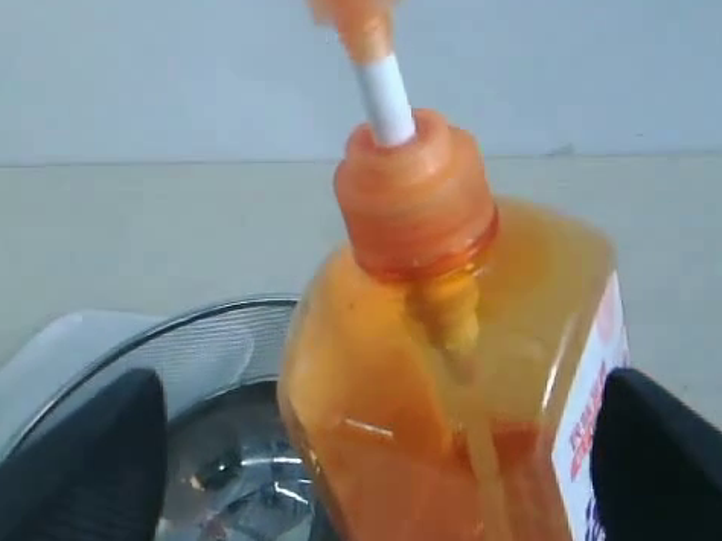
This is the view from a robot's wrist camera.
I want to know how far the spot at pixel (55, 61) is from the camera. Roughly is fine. Approximately 727 mm
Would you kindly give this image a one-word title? Dispenser
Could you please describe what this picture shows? A translucent orange pump bottle stands between two dark, blurry gripper fingers, with a shiny metal bowl or strainer beside it on a pale surface.
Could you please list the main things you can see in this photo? Orange pump bottle, metal mesh-rimmed bowl, dark gripper fingers
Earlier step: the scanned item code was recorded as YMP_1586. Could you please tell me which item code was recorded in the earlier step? YMP_1586
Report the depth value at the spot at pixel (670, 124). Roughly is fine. Approximately 514 mm
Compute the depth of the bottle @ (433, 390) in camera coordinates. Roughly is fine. Approximately 169 mm
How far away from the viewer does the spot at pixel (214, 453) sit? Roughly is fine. Approximately 363 mm
